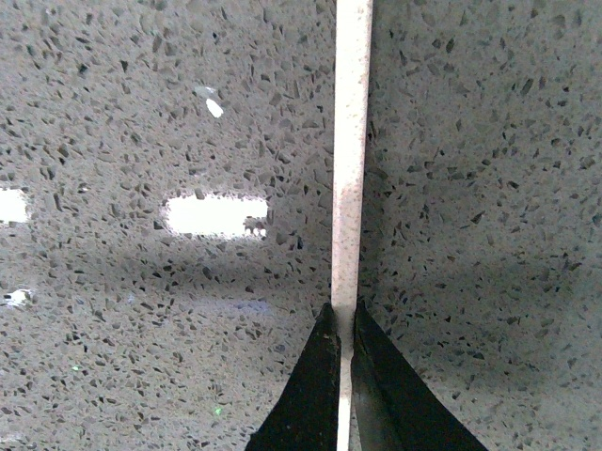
<question>Quick check: how far is the stick near (350, 168) from the point at (468, 131) in centimeters?</question>
<answer>2.8</answer>
<question>The point at (468, 131) — depth in centimeters?</question>
<answer>8.4</answer>
<question>Let me know the depth of the stick near (350, 168). Report lengths in centimeters.</question>
<answer>8.6</answer>
